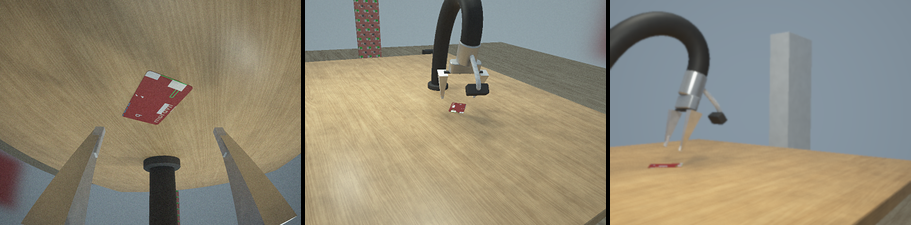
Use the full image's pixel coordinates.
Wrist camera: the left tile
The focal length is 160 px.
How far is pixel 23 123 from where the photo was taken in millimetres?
229

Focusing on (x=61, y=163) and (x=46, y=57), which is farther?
(x=61, y=163)

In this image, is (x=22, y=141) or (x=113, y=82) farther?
(x=22, y=141)

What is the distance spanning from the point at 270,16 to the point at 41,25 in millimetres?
195

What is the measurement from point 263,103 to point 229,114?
5.5cm

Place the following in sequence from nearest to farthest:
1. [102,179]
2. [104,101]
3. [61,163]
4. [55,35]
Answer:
[55,35] < [104,101] < [61,163] < [102,179]

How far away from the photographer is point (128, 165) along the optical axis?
0.405 meters

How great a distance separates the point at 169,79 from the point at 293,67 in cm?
15.6

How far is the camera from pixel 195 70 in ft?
0.475

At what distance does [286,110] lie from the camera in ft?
0.647

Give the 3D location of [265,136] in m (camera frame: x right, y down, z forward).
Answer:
(0.254, 0.054, 0.278)

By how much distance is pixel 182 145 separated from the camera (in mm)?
291

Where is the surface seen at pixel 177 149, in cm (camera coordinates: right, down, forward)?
(5.5, 7.6, 30.8)

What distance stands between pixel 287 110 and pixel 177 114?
199 millimetres

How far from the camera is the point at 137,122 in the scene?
0.222 m

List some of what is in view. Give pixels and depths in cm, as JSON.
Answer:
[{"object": "card", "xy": [155, 97], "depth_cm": 17.7}]

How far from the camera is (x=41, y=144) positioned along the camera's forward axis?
0.308 m

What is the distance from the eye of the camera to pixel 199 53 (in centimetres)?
12.8
